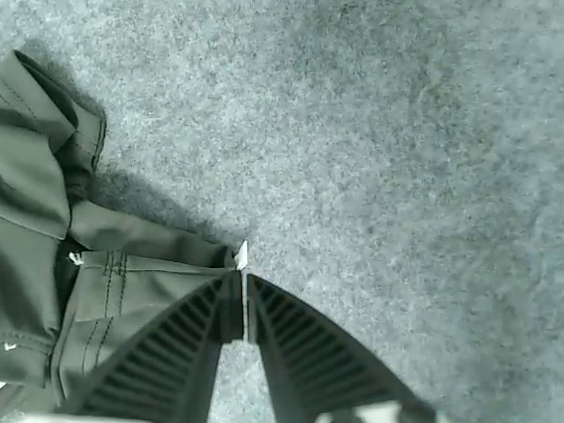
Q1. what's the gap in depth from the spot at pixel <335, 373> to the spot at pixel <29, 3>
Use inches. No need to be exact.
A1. 5 inches

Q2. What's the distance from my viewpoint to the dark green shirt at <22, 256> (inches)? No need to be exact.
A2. 8 inches

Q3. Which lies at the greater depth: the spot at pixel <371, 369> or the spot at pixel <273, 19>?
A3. the spot at pixel <273, 19>

